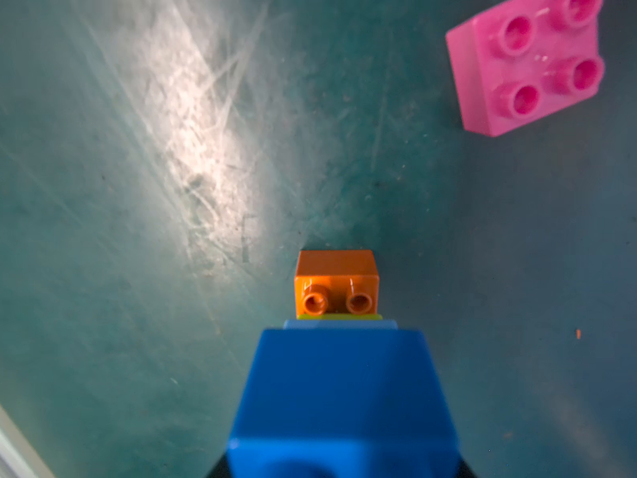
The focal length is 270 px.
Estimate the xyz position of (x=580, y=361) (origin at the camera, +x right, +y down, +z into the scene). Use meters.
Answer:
(0.143, 0.062, 0.139)

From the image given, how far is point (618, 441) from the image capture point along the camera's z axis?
0.165 m

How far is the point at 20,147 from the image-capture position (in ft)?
0.336

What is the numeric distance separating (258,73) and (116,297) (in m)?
0.111

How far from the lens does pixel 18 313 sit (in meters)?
0.131

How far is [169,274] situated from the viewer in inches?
4.79

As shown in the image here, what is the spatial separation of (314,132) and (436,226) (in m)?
0.062

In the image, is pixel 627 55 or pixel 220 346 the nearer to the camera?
pixel 627 55

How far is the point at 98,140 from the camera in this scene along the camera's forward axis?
10.1cm

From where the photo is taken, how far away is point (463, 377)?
14.4 centimetres

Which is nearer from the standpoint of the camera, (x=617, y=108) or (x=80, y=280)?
(x=617, y=108)

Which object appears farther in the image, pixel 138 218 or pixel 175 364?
pixel 175 364

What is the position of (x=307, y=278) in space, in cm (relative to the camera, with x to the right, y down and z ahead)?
(-0.3, 1.3, 9.6)

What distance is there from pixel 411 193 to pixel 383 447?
80 millimetres

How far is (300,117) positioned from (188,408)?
0.512 feet

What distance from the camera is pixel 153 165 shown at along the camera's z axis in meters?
0.103

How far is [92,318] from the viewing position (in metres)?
0.132

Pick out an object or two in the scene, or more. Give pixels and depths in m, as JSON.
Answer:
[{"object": "pink brick", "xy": [526, 66], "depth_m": 0.073}, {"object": "orange brick", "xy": [337, 281], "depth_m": 0.097}, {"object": "blue brick", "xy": [340, 397], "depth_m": 0.063}]
